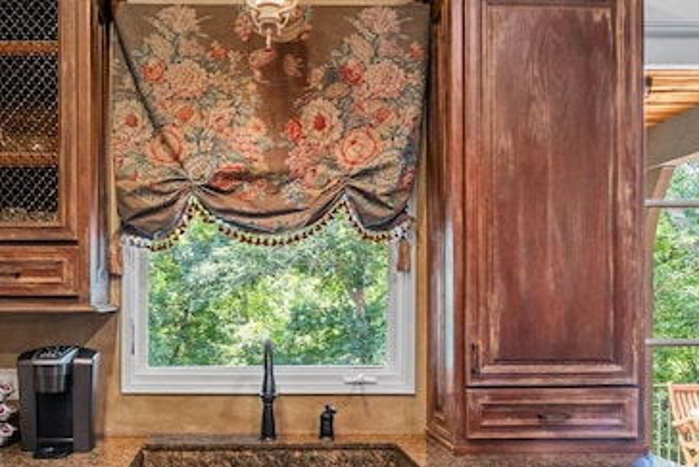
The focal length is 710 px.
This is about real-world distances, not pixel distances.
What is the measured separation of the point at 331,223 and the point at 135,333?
2.54 feet

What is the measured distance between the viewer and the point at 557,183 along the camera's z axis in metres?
2.14

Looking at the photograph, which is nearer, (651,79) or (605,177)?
(605,177)

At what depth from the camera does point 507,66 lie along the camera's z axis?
2163 millimetres

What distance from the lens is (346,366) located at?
2.47 meters

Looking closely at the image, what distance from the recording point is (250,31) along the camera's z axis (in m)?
2.36

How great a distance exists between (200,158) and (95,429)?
94 centimetres

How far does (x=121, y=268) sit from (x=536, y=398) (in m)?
1.35

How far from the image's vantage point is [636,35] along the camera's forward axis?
221cm

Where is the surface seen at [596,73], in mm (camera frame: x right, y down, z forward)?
(695, -449, 2191)

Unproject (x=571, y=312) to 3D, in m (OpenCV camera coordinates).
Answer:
(0.62, 0.23, 2.12)

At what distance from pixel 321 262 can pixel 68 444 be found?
1030 millimetres

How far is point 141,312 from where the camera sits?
93.2 inches

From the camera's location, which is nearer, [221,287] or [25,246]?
[25,246]

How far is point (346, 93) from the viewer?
2.37m

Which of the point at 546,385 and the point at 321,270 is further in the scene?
the point at 321,270

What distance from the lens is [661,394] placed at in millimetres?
2566

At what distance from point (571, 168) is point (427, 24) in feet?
2.25

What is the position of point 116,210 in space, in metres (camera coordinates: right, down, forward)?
(-0.78, -0.08, 2.31)

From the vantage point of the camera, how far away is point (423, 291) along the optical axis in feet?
8.05

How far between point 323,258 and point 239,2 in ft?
2.96
